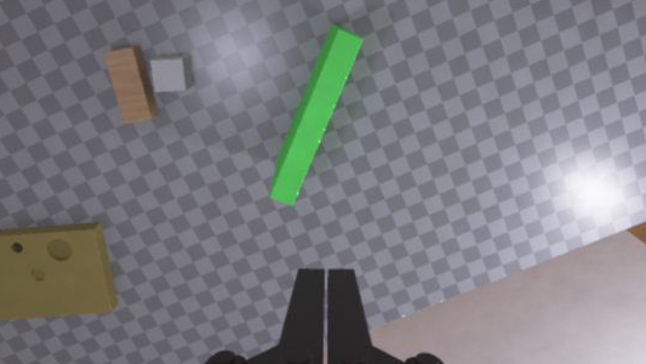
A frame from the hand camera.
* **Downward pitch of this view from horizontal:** 71°
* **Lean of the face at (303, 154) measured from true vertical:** 90°
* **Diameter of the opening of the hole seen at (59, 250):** 31 mm
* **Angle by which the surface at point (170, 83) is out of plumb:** 90°
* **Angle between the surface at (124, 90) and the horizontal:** 0°
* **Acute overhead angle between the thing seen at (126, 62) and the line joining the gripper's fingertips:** 80°
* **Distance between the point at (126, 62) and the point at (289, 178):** 234 mm
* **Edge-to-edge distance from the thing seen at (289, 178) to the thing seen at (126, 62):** 152 mm
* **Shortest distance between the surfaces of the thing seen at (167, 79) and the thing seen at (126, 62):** 12 mm
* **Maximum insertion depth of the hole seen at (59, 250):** 8 mm
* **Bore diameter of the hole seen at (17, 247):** 14 mm
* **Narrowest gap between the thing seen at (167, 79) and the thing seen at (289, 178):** 126 mm
